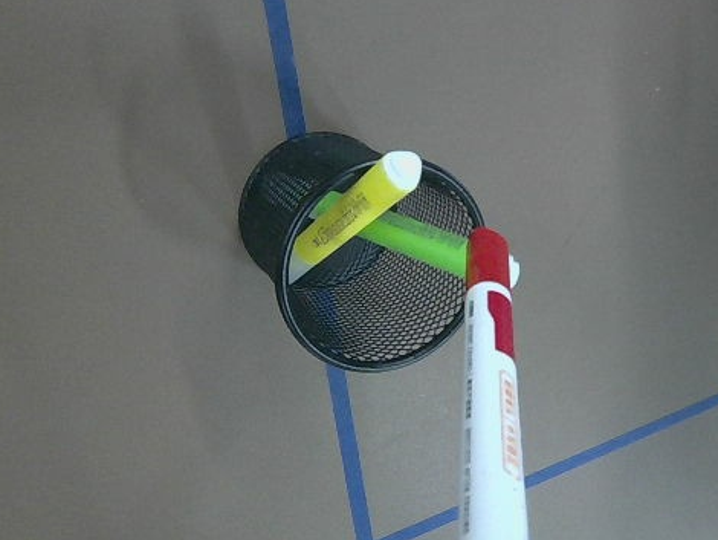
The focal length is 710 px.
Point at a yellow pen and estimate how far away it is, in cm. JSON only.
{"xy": [390, 178], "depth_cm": 25.2}
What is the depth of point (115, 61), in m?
0.308
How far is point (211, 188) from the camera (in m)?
0.339
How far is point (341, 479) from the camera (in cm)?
41.4
